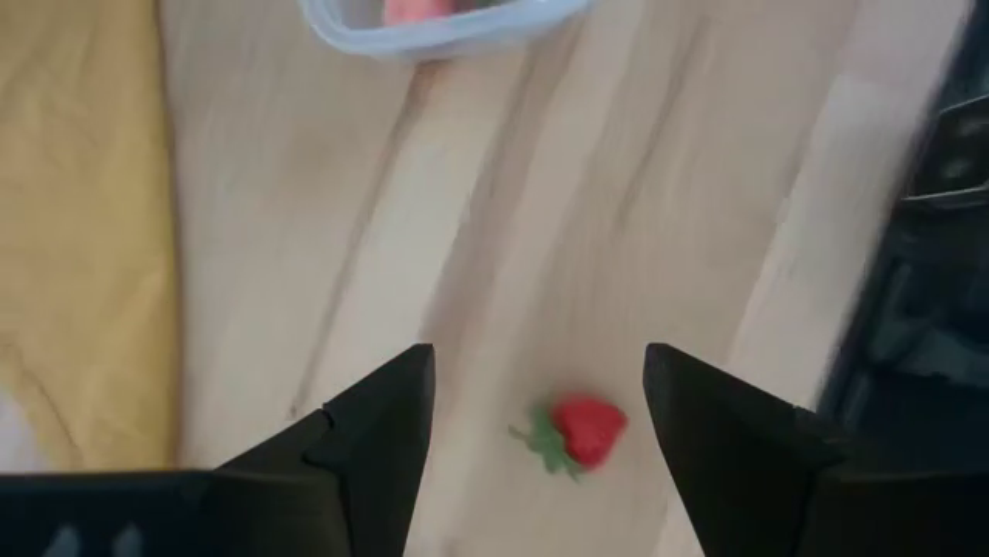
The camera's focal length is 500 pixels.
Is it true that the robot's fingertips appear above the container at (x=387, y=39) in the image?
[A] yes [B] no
B
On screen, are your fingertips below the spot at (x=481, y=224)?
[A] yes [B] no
A
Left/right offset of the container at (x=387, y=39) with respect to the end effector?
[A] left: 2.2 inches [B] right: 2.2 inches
A
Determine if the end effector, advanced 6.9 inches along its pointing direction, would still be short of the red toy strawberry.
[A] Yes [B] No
B
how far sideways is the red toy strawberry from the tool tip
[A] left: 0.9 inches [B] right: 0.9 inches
B
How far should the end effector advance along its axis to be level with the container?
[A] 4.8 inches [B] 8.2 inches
A
